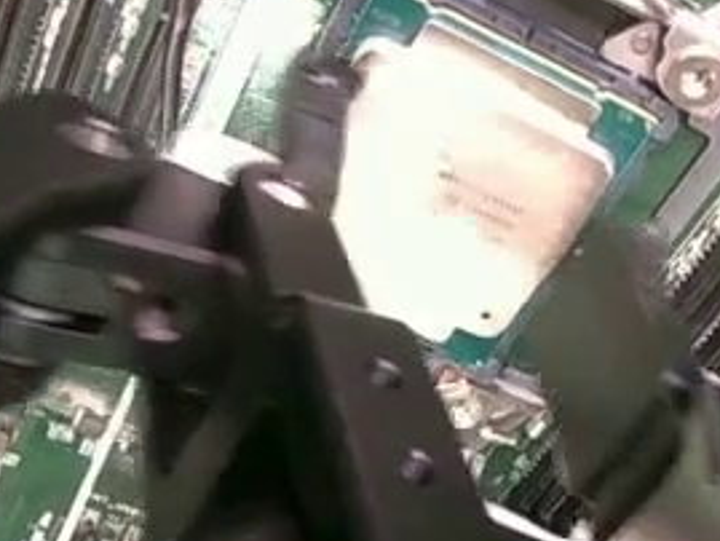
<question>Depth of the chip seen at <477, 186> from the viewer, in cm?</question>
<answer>Approximately 15.7 centimeters.</answer>
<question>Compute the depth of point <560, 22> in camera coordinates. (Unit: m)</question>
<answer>Roughly 0.149 meters.</answer>
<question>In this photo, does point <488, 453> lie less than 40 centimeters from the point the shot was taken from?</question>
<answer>yes</answer>
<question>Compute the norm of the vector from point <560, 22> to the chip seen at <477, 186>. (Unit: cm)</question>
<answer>Looks like 2.6 centimeters.</answer>
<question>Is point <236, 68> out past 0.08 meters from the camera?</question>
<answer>yes</answer>
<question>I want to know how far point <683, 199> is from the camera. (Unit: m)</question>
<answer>Somewhere near 0.162 meters.</answer>
